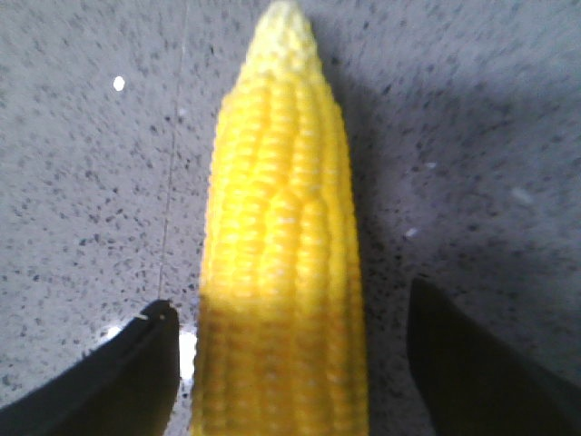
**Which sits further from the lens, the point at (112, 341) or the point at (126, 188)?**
point at (126, 188)

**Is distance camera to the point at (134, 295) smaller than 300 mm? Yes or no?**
Yes

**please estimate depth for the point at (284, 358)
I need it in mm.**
109

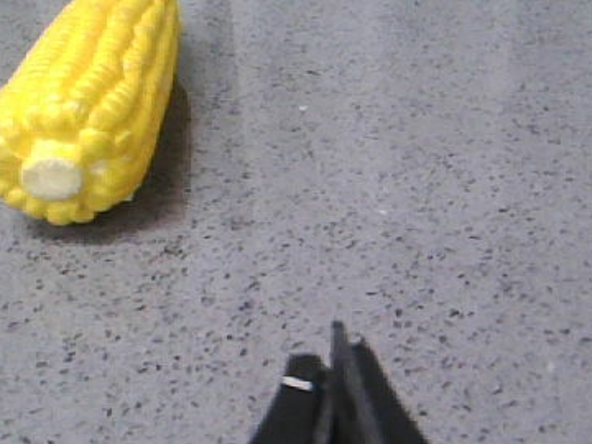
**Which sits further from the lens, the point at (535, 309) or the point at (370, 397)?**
point at (535, 309)

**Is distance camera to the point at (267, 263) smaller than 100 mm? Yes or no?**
No

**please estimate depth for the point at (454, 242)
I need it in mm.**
243

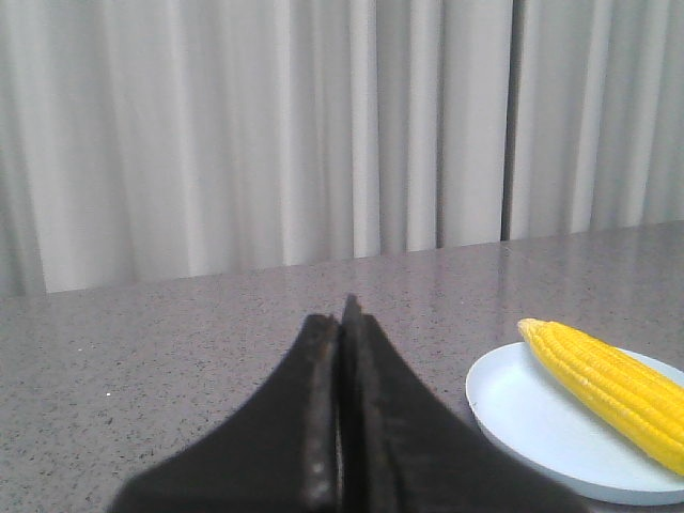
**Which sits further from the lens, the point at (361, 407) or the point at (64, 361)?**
point at (64, 361)

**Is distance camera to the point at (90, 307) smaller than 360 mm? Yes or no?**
No

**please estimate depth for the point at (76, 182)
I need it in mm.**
671

